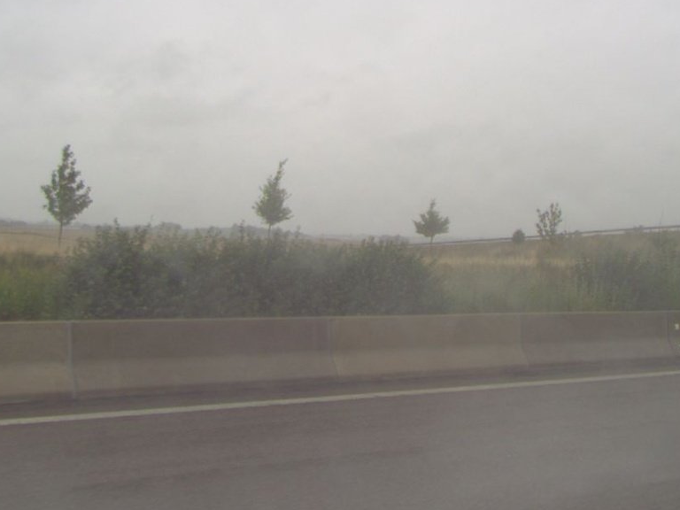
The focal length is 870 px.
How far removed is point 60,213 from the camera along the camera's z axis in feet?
113

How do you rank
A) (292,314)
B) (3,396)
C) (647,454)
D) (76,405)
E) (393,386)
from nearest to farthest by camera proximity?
(647,454), (76,405), (3,396), (393,386), (292,314)

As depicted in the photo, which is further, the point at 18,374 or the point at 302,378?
the point at 302,378

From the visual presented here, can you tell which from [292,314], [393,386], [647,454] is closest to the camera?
[647,454]

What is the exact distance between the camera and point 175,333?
34.5ft

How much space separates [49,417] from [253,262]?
3.41 meters

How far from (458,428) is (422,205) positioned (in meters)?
41.3

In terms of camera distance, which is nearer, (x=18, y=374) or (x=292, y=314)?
(x=18, y=374)

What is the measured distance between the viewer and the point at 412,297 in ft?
41.5

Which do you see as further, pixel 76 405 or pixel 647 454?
pixel 76 405

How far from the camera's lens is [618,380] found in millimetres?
5002

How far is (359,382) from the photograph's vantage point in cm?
1175

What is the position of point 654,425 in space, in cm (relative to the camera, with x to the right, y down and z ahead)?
(166, 87, 473)

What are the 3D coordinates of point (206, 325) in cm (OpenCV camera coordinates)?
(-167, 85, 1076)

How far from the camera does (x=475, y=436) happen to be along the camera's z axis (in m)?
5.25

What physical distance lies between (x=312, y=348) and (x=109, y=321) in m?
2.85

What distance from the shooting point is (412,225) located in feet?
153

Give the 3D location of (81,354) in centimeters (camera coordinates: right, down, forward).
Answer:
(-297, 110, 982)

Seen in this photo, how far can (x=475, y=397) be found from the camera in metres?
5.27

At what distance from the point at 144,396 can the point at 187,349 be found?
772 millimetres

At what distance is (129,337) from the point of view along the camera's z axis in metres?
10.3

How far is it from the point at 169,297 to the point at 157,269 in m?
0.37

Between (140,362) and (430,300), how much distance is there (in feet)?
15.1
